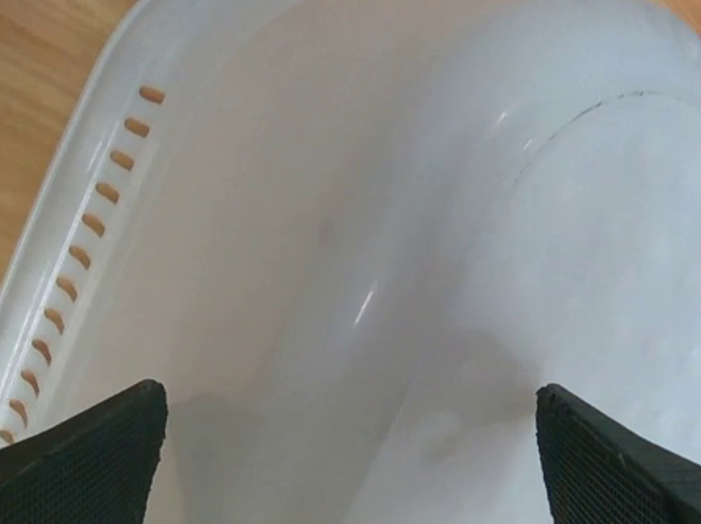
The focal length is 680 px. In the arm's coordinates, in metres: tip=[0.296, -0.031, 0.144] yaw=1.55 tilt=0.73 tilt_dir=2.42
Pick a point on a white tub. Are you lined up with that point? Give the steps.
White tub: pixel (596, 295)
Spot straight below the gripper: (348, 394)
Error right in the image ≈ 0.049 m
Error up in the image ≈ 0.021 m
Image right, in the arm's axes = (cos(yaw), sin(yaw)) = (cos(1.55), sin(1.55)) = (0.021, 1.000)
Image up, in the arm's axes = (-sin(yaw), cos(yaw)) = (-1.000, 0.021)
Move = error right × image right + error up × image up = 0.049 × (0.021, 1.000) + 0.021 × (-1.000, 0.021) = (-0.020, 0.049) m
Target = tip + move = (0.296, -0.031) + (-0.020, 0.049) = (0.276, 0.018) m
Distance to move = √((-0.020)² + 0.049²) = 0.053 m
Lined up (within 0.02 m)? 0.053 ≥ 0.02, so no
